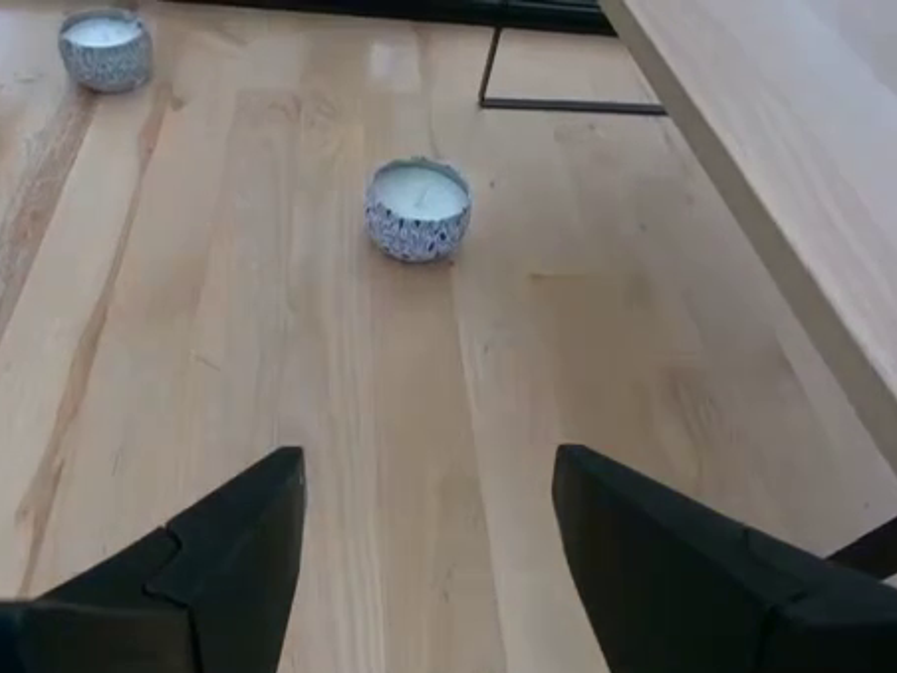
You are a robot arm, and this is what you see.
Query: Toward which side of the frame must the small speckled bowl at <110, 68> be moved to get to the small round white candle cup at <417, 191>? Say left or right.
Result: right
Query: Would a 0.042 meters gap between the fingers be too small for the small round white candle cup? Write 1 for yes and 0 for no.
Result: 1
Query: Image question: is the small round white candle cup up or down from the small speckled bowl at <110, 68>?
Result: down
